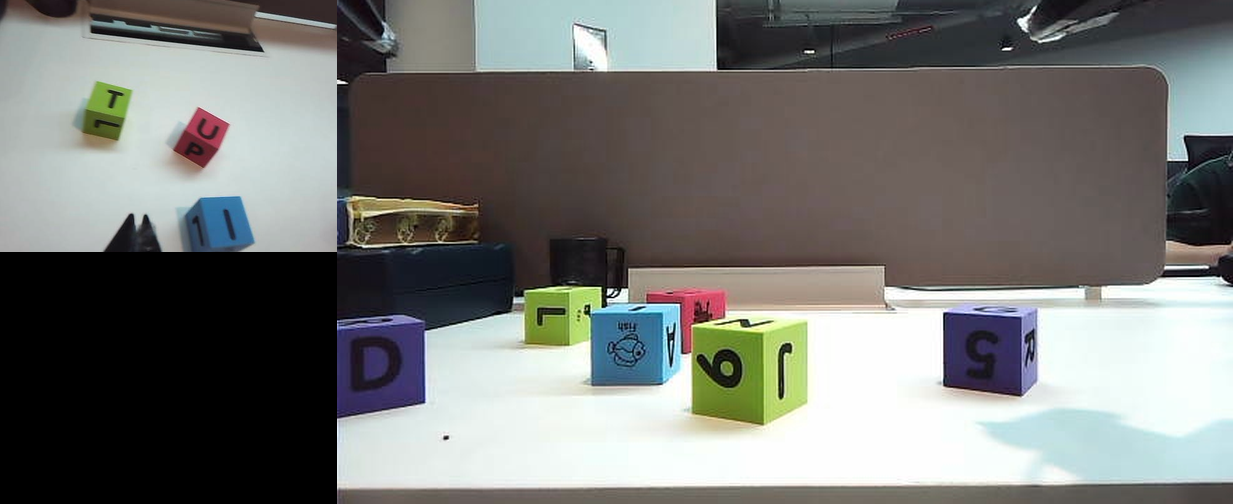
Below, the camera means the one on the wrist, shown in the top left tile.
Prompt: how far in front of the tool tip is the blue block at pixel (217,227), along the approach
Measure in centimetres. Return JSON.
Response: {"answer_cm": 13.4}

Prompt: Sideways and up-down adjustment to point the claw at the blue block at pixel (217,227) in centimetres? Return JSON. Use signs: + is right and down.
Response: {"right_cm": 6.2, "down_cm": 16.5}

